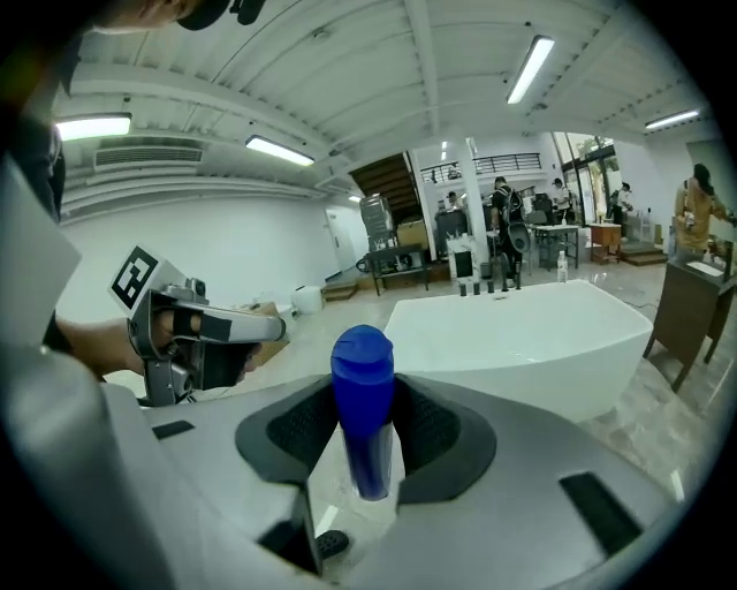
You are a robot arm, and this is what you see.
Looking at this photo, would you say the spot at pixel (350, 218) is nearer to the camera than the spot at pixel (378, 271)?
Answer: Nope
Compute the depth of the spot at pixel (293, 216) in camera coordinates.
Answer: Its depth is about 3.65 m.
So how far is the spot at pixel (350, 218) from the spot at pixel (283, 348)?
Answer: I get 4.90 m.
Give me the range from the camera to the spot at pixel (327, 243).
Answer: Depth: 4.75 m.
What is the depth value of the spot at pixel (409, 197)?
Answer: It's roughly 4.19 m from the lens.
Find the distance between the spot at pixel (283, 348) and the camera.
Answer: Its depth is about 2.23 m.
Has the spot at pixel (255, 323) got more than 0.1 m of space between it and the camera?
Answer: Yep
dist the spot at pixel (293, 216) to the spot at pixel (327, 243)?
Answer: Estimated: 1.31 m.
